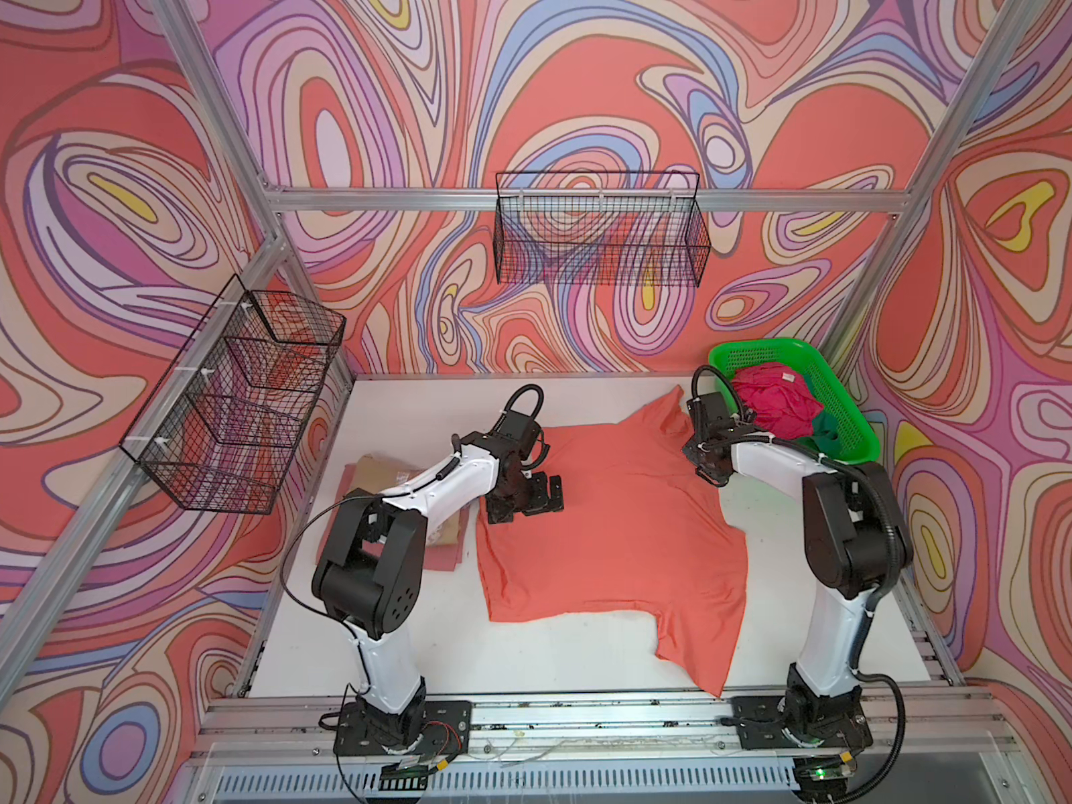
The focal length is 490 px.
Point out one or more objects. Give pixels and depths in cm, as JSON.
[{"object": "aluminium front rail", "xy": [904, 723], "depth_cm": 70.6}]
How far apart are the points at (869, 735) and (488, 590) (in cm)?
63.5
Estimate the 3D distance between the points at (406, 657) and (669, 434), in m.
0.721
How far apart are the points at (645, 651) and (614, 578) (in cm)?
13.3
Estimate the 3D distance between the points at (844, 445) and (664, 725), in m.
0.685
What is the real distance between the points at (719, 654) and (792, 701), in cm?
15.2
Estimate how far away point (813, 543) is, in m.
0.564
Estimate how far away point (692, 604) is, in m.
0.868
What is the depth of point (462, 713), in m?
0.759
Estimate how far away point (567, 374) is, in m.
1.288
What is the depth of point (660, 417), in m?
1.137
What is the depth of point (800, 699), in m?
0.663
